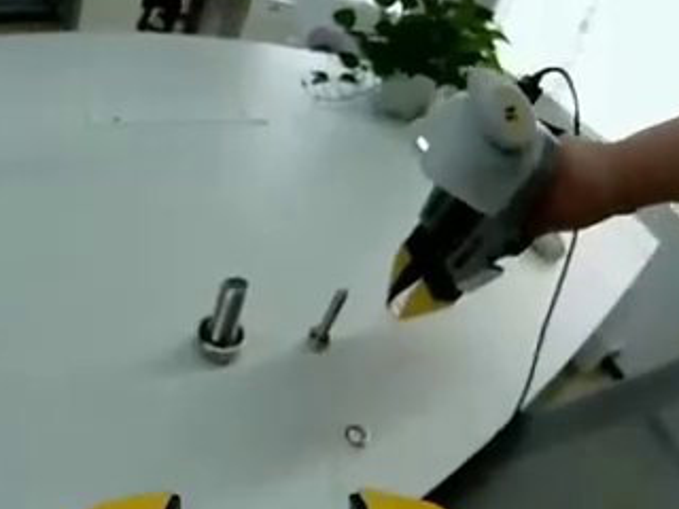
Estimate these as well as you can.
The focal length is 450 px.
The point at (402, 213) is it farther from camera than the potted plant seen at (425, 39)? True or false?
False.
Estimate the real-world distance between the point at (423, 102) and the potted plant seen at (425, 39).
16.9 cm.
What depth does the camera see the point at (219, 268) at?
40.3 cm.
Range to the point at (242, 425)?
28.8 cm.
